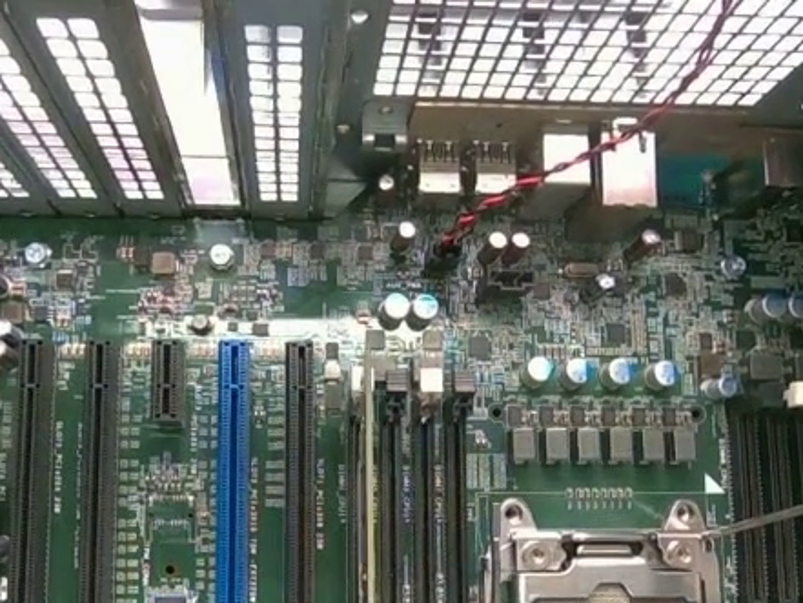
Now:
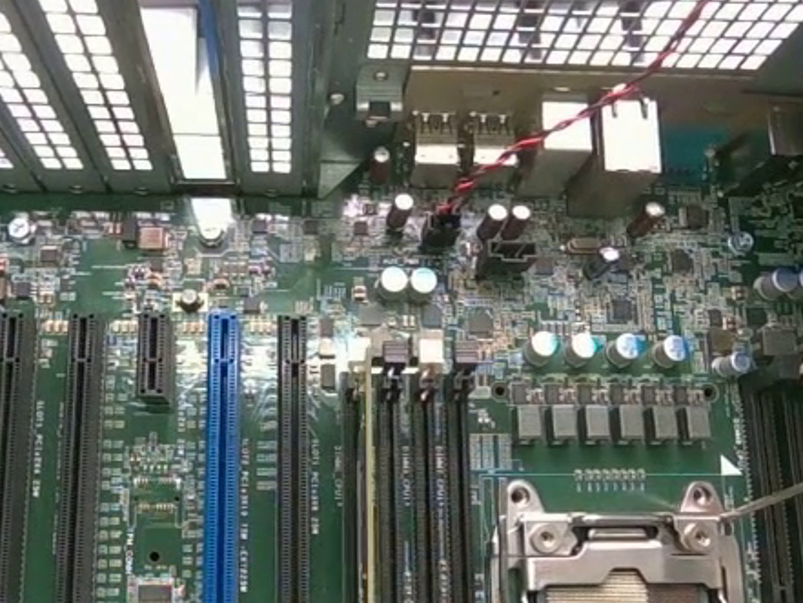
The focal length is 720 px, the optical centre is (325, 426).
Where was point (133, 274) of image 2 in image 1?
[146, 298]
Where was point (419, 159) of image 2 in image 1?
[423, 188]
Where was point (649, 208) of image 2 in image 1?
[645, 236]
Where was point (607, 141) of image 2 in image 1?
[605, 179]
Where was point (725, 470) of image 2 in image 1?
[709, 489]
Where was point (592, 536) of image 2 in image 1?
[581, 552]
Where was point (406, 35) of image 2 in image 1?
[411, 75]
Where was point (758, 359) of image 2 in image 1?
[745, 383]
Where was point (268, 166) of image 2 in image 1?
[276, 195]
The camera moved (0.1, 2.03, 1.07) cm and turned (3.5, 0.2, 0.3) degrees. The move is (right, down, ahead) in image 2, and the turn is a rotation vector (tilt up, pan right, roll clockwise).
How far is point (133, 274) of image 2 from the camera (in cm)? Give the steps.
Same point in image 1: (146, 298)
Lens distortion: small
With the camera's turn undone = (146, 298) rotated by (-3.5, -0.2, -0.3) degrees = (144, 344)
Shift in y = 344 - 274 = 70 px
Pixels from centre = 344 - 426 = -82 px
Depth = (focal length · move down - pixels from centre · move ahead) / shift = (720 · 2.03 - (-82) · 1.07) / 70 = (1461.6 - (-87.74)) / 70 = 1549.34 / 70 = 22.1 cm
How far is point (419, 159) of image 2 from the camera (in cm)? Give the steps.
Same point in image 1: (423, 188)
Lens distortion: small
With the camera's turn undone = (423, 188) rotated by (-3.5, -0.2, -0.3) degrees = (418, 235)
Shift in y = 235 - 159 = 76 px
Pixels from centre = 235 - 426 = -191 px
Depth = (focal length · move down - pixels from centre · move ahead) / shift = (720 · 2.03 - (-191) · 1.07) / 76 = (1461.6 - (-204.37)) / 76 = 1665.97 / 76 = 21.9 cm
